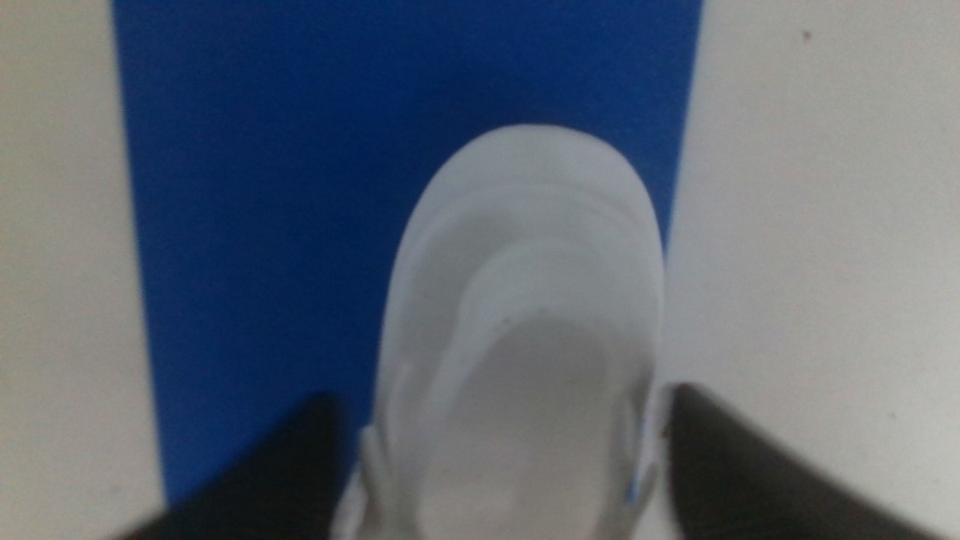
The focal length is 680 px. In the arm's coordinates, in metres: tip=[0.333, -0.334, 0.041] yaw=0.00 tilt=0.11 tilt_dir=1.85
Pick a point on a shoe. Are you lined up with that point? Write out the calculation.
Shoe: pixel (524, 285)
Where the gripper would land: (508, 436)
Gap right in the picture: about 0.004 m
Gap up in the picture: about 0.026 m
Picture right, in the arm's axes = (cos(yaw), sin(yaw)) = (cos(0.00), sin(0.00)) = (1.000, 0.000)
Picture up, in the arm's axes = (-sin(yaw), cos(yaw)) = (0.000, 1.000)
Move = gap right * picture right + gap up * picture up = 0.004 * (1.000, 0.000) + 0.026 * (0.000, 1.000) = (0.004, 0.026) m
New position = tip + move = (0.333, -0.334) + (0.004, 0.026) = (0.337, -0.308) m
Distance to move = sqrt(0.004^2 + 0.026^2) = 0.026 m
Lined up (within 0.02 m)? 0.026 >= 0.02, so no
